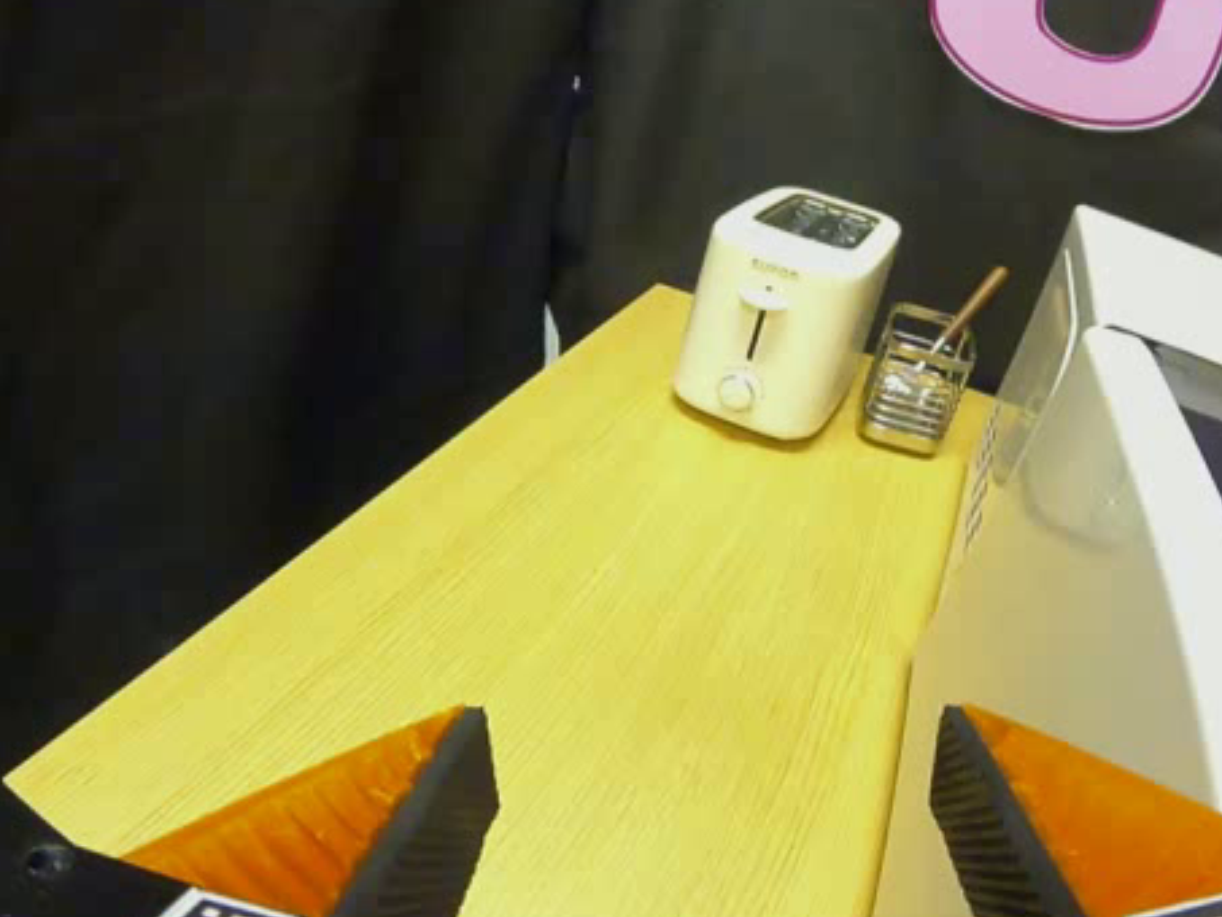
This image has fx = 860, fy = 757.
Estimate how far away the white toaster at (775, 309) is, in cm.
63.4
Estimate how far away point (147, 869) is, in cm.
6.5
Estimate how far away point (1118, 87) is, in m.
0.691
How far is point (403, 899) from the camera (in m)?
0.084
